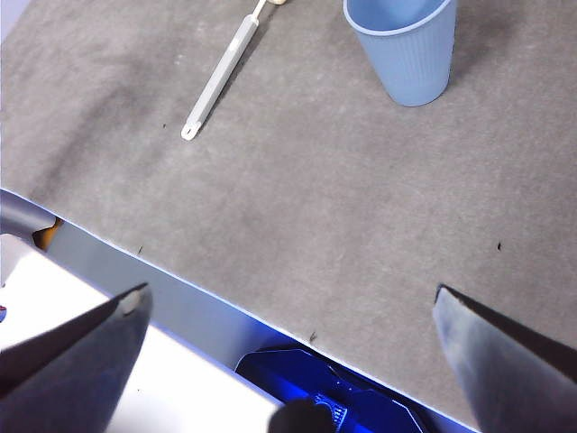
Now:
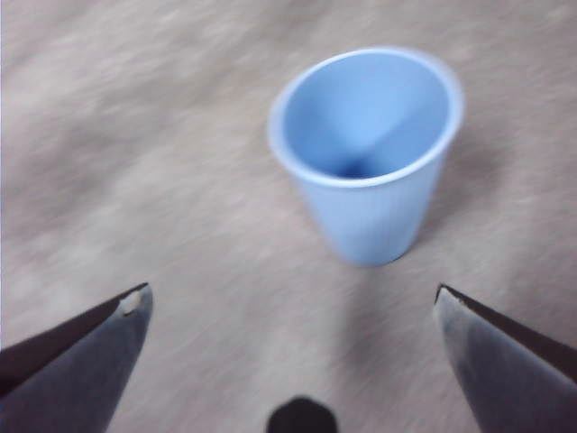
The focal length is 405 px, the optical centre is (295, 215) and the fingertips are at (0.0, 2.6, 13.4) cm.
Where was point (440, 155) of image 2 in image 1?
[453, 2]
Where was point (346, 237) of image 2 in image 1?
[397, 81]
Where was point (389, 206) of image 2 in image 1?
[422, 47]
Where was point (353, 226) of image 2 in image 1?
[401, 68]
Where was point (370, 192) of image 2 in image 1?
[408, 37]
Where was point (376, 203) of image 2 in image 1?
[413, 45]
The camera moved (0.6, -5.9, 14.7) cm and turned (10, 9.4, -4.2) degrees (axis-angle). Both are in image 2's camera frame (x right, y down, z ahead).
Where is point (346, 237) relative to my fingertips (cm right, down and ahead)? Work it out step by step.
In image 1: (397, 81)
Lens distortion: small
Without the rotation = (397, 81) rotated by (-10, -9.4, 4.2) degrees = (332, 163)
Parallax in y = 163 - 237 = -74 px
Pixels from centre = 163 - 215 = -52 px
Depth = (focal length * move down - pixels from centre * move ahead) / parallax = (405 * (-5.9) - (-52) * 14.7) / (-74) = (-2389.5 - (-764.4)) / (-74) = -1625.1 / (-74) = 22.0 cm
Right of the camera = (x - centre x) * depth / focal length = (346 - 295) * 22.0 / 405 = 2.8 cm
Down from the camera = (y - centre y) * depth / focal length = (237 - 215) * 22.0 / 405 = 1.2 cm
From the fingertips = (right, down, depth) - fingertips = (2.8, 1.2, 22.0) - (0.0, 2.6, 13.4) = (2.8, -1.4, 8.6) cm
Between the fingers? no
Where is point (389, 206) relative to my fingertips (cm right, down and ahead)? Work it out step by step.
In image 1: (422, 47)
Lens distortion: small
Without the rotation = (422, 47) rotated by (-10, -9.4, 4.2) degrees = (356, 136)
Parallax in y = 136 - 206 = -70 px
Pixels from centre = 136 - 215 = -79 px
Depth = (focal length * move down - pixels from centre * move ahead) / parallax = (405 * (-5.9) - (-79) * 14.7) / (-70) = (-2389.5 - (-1161.3)) / (-70) = -1228.2 / (-70) = 17.5 cm
Right of the camera = (x - centre x) * depth / focal length = (389 - 295) * 17.5 / 405 = 4.1 cm
Down from the camera = (y - centre y) * depth / focal length = (206 - 215) * 17.5 / 405 = -0.4 cm
From the fingertips = (right, down, depth) - fingertips = (4.1, -0.4, 17.5) - (0.0, 2.6, 13.4) = (4.1, -3.0, 4.1) cm
Between the fingers? no
